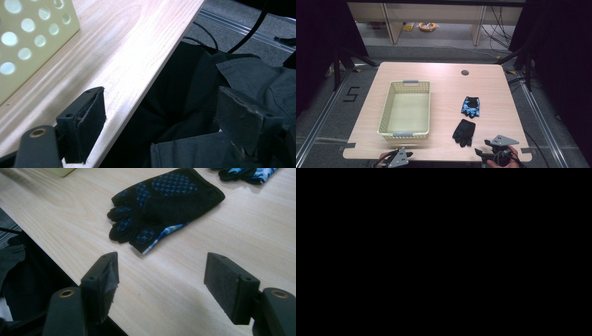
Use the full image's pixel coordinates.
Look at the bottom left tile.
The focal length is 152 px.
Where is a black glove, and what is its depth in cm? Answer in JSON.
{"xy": [164, 206], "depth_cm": 16.6}
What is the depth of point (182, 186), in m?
0.179
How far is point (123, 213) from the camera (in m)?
0.174
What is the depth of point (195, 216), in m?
0.162
